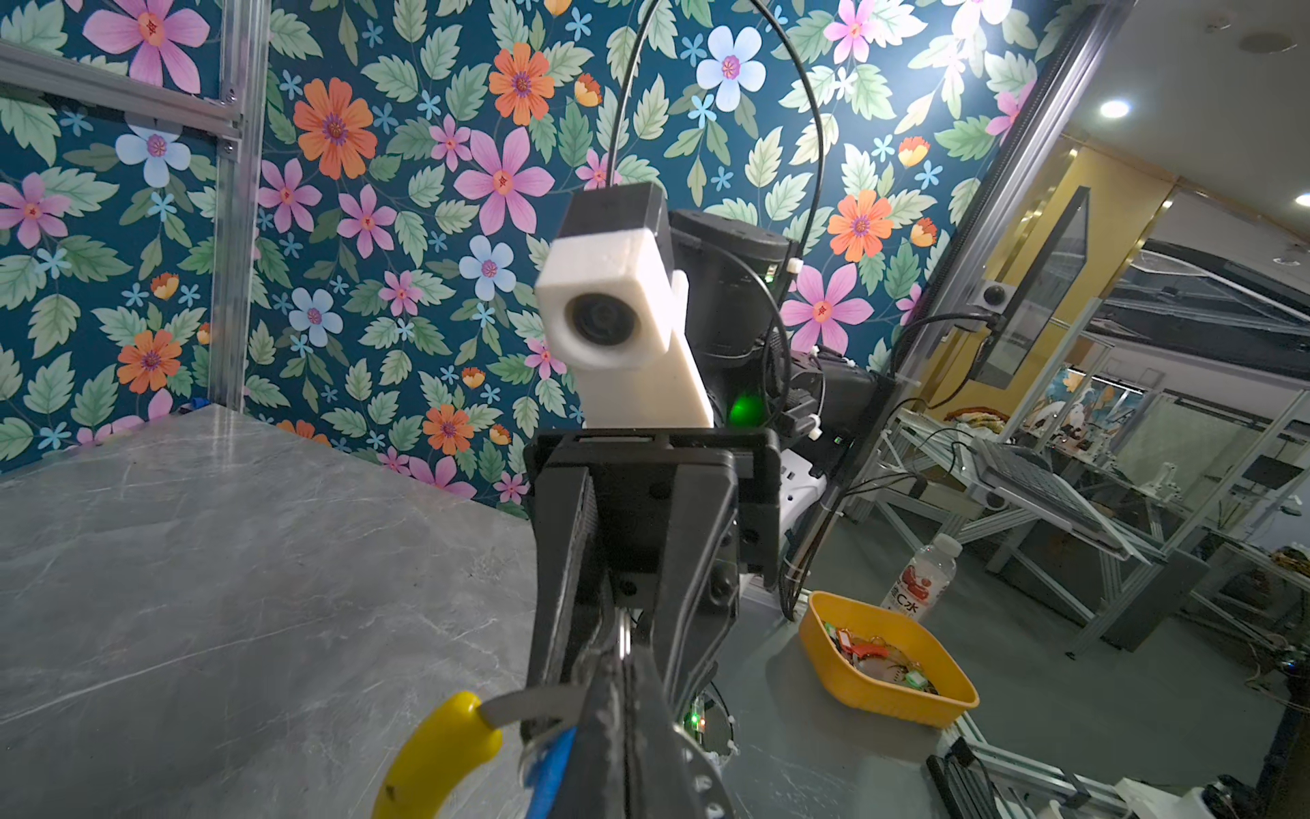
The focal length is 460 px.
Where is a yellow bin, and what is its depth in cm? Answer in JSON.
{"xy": [870, 695], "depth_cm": 63.6}
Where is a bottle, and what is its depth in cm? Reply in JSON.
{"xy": [925, 578], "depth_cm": 81.0}
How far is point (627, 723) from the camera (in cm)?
7.3
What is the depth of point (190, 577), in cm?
48.0
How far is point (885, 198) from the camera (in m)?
0.636
